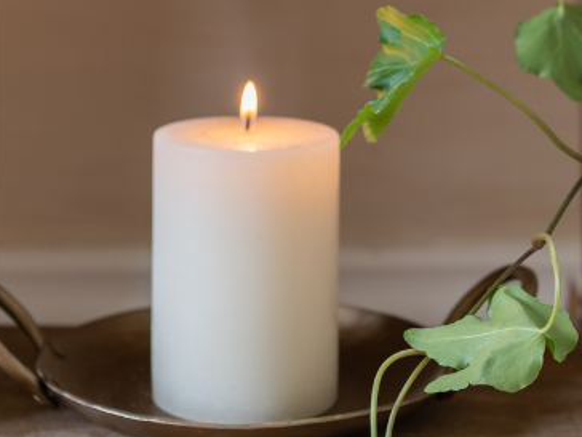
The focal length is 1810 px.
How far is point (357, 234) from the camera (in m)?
1.385
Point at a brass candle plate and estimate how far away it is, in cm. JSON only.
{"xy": [127, 384], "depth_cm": 87.3}
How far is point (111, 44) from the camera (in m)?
1.325
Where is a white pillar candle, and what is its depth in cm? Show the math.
Pixel: (245, 269)
Edges: (242, 122), (242, 423)
Size in pixels = 423 − 122 = 301 px
True size ≈ 13.6 cm
Depth = focal length × true size / size in pixels = 1810 × 13.6 / 301 = 81.8 cm
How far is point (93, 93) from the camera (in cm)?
133.5
